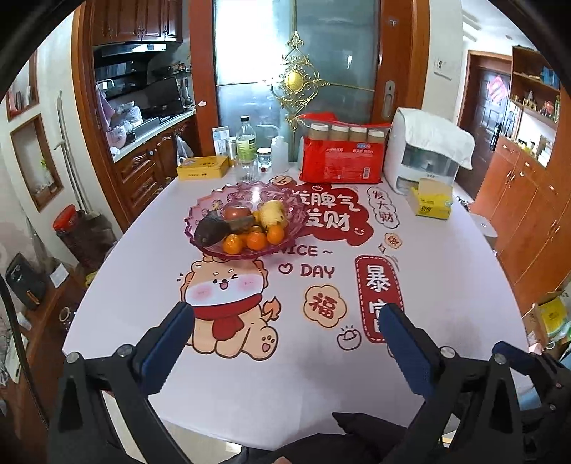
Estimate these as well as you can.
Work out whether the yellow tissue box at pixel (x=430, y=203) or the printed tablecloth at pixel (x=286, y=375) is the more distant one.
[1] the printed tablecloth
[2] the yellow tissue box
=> [2]
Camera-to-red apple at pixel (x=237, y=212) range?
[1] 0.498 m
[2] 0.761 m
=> [1]
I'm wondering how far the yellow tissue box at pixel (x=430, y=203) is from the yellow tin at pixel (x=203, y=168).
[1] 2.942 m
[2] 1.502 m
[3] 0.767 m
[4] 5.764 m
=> [3]
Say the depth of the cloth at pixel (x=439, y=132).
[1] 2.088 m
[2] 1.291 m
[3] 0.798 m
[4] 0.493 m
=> [4]
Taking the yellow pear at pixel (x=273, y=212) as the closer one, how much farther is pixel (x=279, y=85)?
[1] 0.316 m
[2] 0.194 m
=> [2]
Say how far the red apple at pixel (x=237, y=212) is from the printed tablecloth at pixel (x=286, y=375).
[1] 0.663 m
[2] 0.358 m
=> [2]
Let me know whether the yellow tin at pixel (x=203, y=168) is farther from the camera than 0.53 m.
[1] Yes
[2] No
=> [1]
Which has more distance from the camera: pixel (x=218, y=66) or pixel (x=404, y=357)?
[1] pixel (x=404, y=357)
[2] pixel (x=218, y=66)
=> [2]
